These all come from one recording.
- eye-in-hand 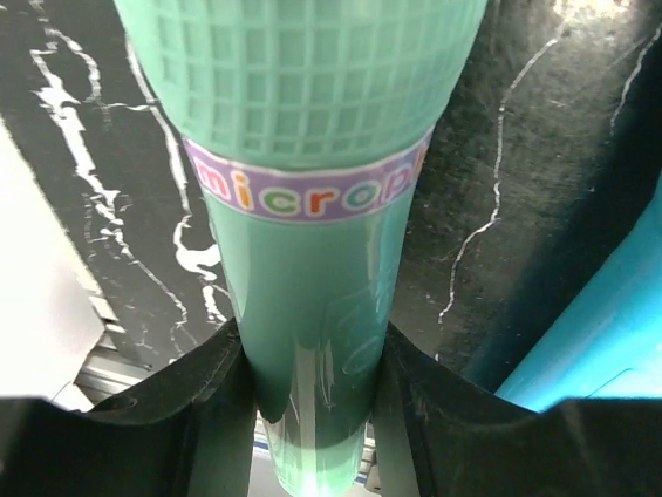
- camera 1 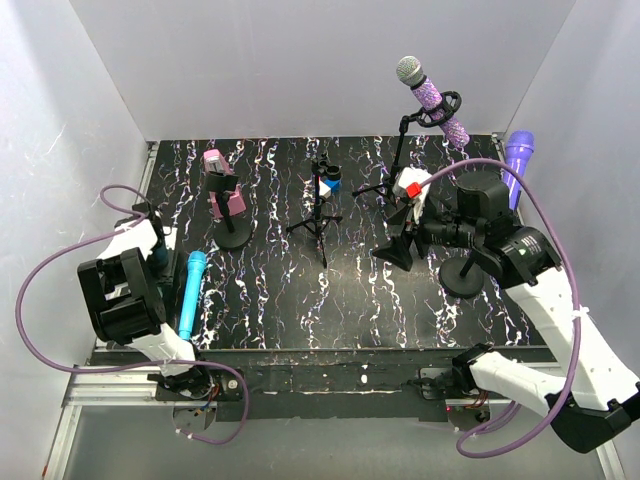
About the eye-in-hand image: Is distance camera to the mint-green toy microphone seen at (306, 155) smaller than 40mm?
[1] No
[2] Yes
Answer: [1] No
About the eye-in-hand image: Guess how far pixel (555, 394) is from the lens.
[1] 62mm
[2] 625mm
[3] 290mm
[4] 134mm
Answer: [4] 134mm
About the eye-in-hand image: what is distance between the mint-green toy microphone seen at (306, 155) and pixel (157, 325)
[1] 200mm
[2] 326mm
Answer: [1] 200mm
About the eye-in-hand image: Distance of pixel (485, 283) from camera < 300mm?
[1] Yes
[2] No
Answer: [1] Yes
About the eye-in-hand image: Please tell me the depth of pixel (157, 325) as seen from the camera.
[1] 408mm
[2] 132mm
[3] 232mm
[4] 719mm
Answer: [3] 232mm
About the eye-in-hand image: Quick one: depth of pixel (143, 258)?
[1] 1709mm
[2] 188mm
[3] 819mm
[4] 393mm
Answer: [2] 188mm
